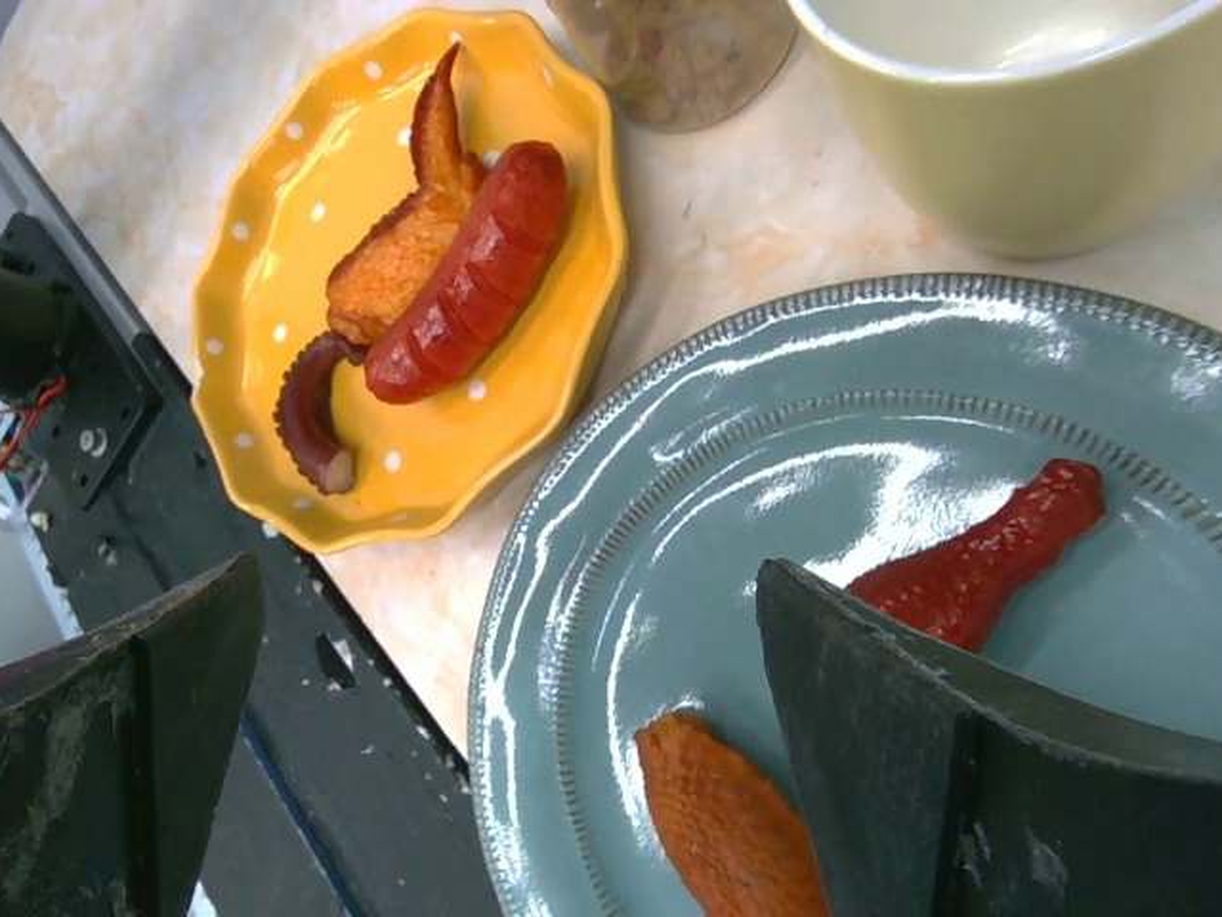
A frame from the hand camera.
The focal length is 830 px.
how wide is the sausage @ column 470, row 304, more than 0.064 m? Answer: no
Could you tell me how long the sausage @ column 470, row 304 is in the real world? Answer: about 0.091 m
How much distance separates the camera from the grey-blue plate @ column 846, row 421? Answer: about 0.207 m
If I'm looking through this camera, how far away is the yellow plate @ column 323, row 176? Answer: about 0.333 m
